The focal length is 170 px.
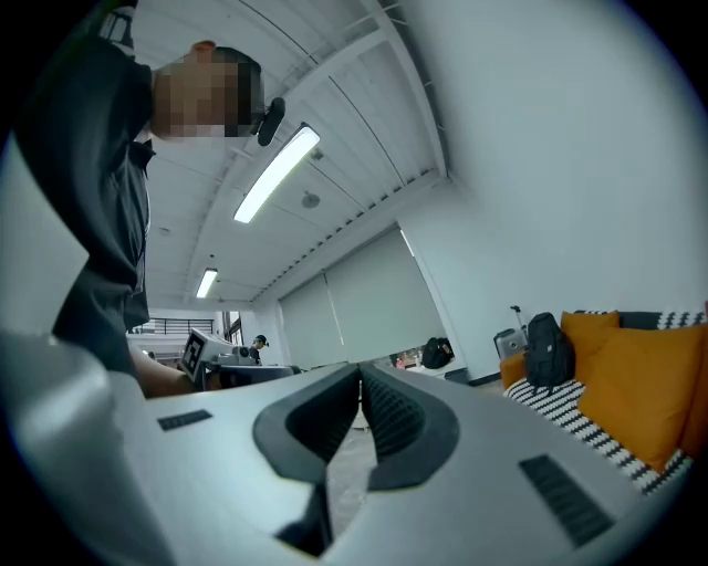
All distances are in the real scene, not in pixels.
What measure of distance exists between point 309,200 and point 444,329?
2.14m

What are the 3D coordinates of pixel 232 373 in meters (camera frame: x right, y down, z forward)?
(-0.160, 0.122, 0.168)

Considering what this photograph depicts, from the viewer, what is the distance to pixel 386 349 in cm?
225.0

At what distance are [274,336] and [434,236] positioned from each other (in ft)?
12.09

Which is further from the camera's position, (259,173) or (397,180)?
(397,180)

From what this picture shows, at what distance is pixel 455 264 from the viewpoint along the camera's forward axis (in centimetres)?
178.7

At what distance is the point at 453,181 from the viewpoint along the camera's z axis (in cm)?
187.3

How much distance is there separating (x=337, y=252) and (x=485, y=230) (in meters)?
2.17

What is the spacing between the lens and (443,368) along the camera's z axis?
1744mm

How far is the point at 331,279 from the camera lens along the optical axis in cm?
295.7

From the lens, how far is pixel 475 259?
167.0 cm

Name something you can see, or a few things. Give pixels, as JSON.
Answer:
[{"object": "backpack", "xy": [543, 347]}]

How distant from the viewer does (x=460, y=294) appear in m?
1.71

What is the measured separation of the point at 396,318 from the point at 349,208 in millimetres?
1729

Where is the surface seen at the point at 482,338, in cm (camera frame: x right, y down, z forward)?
(136.8, 66.7, 151.7)

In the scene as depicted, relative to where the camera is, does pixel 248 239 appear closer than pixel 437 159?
No

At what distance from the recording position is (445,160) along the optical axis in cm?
172.8

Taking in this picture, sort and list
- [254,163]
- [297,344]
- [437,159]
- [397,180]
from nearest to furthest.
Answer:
[254,163] < [437,159] < [397,180] < [297,344]
